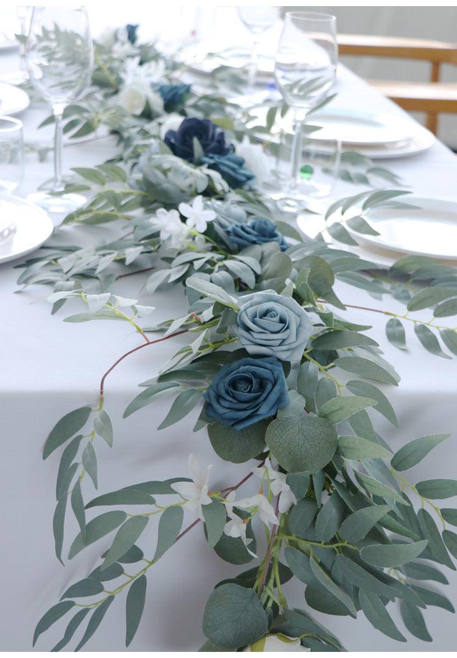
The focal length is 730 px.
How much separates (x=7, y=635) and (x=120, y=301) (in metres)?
0.33

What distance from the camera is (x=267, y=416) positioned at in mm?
533

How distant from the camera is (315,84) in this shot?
40.3 inches

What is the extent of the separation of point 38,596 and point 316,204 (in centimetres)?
66

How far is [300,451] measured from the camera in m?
0.51

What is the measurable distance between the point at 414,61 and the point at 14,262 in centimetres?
432

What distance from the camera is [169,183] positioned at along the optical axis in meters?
0.91

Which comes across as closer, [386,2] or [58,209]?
[58,209]

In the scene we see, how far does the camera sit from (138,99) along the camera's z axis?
1.28m

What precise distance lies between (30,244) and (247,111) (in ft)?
2.08

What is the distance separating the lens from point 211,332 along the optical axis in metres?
0.62

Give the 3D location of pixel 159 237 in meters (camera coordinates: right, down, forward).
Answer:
(-0.08, -0.10, 0.81)

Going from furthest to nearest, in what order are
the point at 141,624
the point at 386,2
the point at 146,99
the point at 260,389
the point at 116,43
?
the point at 386,2, the point at 116,43, the point at 146,99, the point at 141,624, the point at 260,389

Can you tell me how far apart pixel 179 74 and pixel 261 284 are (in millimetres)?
1194

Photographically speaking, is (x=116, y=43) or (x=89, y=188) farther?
(x=116, y=43)

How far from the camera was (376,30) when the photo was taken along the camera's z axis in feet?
14.8

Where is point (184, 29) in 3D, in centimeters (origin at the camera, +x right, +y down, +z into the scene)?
(-14, -93, 225)

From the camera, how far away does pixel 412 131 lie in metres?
1.42

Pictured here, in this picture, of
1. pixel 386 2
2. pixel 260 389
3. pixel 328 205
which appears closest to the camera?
pixel 260 389

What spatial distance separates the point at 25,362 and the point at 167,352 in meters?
0.12

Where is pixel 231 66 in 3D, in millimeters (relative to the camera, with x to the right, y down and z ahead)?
(8, -653, 1806)

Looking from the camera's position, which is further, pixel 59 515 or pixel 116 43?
pixel 116 43

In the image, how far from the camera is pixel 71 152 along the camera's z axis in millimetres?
1222
